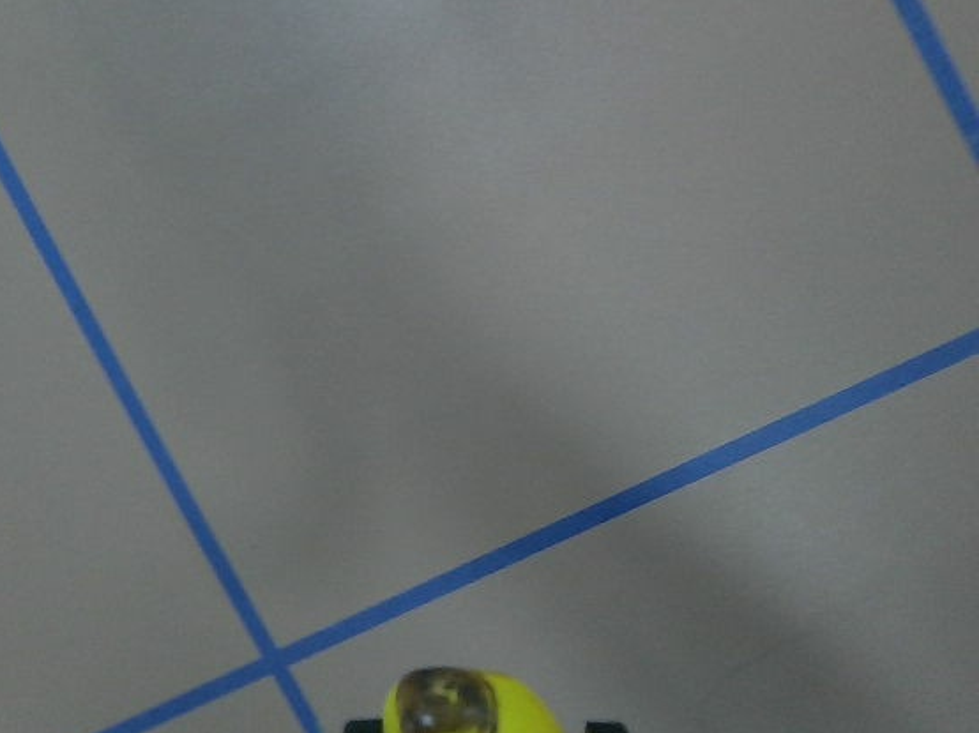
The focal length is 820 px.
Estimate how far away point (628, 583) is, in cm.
38.4
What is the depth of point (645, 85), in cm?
35.8
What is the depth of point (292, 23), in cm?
37.7
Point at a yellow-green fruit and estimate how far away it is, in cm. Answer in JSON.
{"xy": [442, 705], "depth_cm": 14.4}
